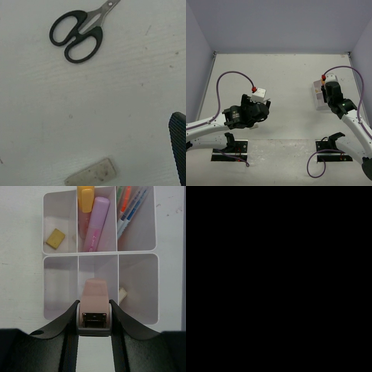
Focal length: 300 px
depth reading for point column 37, row 141: 33.8 cm
3D distance between point column 6, row 123 and the small grey eraser at pixel column 90, row 177: 11.5 cm
depth at the small grey eraser at pixel column 90, row 177: 31.8 cm
camera depth of point column 111, row 8: 33.3 cm
